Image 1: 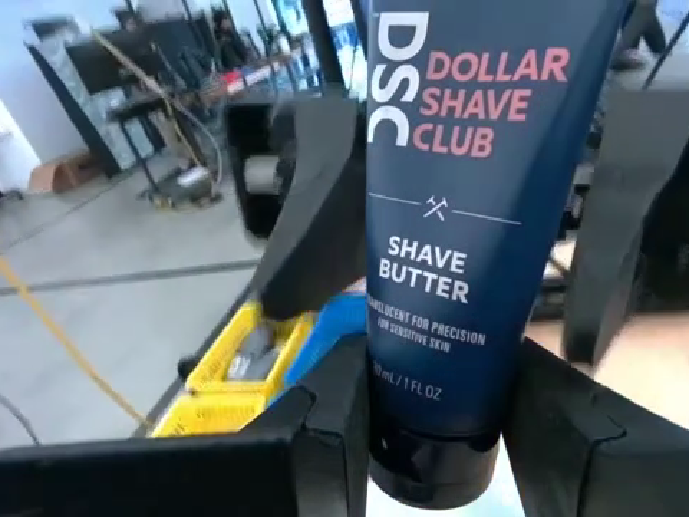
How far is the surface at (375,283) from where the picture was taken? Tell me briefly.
Its depth is about 9 centimeters.

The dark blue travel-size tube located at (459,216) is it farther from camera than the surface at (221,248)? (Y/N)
N

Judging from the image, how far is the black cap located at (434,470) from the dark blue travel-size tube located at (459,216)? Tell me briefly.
Close to 5 centimeters.

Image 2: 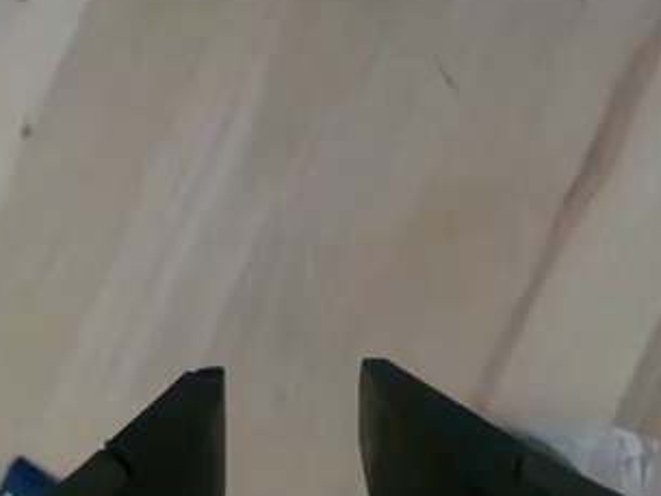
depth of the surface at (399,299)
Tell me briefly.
26 centimeters or so.

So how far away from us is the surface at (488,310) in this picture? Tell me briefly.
26 centimeters, roughly.

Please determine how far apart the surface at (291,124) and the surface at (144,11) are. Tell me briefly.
Around 7 centimeters, point to point.

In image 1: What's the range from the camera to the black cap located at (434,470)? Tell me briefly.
Looks like 9 centimeters.

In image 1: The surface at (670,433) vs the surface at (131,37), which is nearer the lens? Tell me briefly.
The surface at (670,433) is nearer the lens.

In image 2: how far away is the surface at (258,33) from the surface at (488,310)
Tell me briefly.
Just about 13 centimeters.

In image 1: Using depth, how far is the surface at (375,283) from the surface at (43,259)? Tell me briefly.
The distance is about 471 centimeters.

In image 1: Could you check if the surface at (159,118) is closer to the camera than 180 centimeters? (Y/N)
N

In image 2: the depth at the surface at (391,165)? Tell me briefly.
Somewhere near 26 centimeters.

